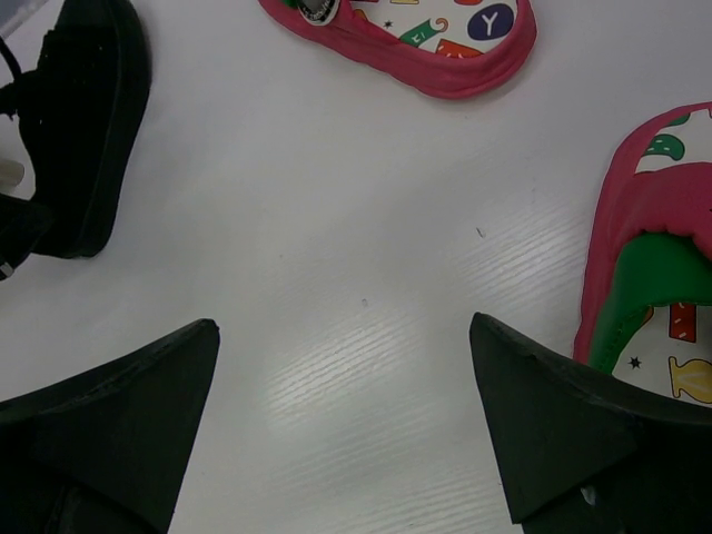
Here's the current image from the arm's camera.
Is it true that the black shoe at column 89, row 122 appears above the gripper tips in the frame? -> Yes
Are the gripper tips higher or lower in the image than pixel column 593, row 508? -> Higher
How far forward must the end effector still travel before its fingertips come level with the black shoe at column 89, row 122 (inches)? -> About 9.6 in
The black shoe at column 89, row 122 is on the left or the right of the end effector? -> Left
